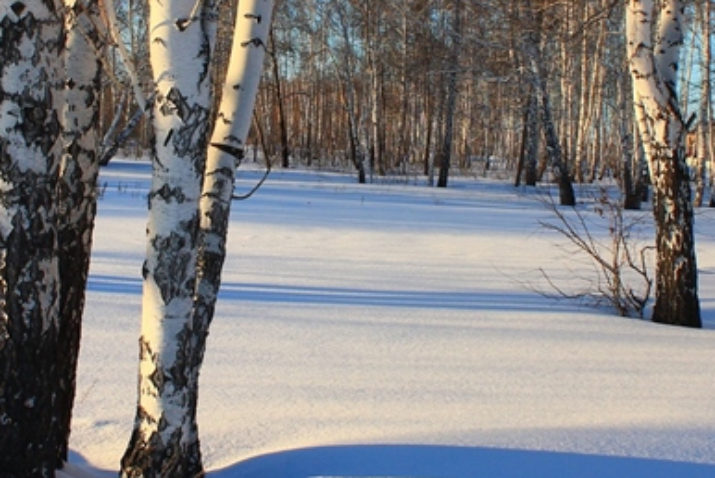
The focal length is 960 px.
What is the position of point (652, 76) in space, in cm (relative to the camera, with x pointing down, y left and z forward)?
(-122, -221, 720)

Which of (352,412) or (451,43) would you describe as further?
(451,43)

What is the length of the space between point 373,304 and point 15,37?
14.2 ft

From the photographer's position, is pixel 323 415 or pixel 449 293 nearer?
pixel 323 415

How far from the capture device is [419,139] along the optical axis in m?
43.4

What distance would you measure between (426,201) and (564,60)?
12078 millimetres

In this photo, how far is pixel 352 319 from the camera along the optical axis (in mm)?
6378

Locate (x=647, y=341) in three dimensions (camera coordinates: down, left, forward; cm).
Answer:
(62, -179, 618)

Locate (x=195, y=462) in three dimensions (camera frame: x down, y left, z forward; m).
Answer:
(0.72, 0.54, 3.29)

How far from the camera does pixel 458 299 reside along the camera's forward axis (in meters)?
7.55

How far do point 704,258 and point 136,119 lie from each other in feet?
31.5

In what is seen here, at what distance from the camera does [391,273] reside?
8.72 meters

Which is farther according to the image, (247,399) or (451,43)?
(451,43)

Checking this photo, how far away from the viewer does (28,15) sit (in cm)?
301

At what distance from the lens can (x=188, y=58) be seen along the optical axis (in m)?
2.86

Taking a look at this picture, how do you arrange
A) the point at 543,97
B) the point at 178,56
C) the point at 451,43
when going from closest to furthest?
the point at 178,56 < the point at 543,97 < the point at 451,43

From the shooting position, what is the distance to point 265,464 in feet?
11.7

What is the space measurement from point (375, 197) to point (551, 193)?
20.1 ft

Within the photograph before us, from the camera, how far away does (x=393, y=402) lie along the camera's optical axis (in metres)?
4.32

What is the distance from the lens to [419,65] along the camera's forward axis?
82.3 feet

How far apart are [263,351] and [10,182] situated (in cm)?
246

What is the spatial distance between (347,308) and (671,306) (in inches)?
95.4

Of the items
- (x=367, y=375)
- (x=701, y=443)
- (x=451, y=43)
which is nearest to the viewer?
(x=701, y=443)
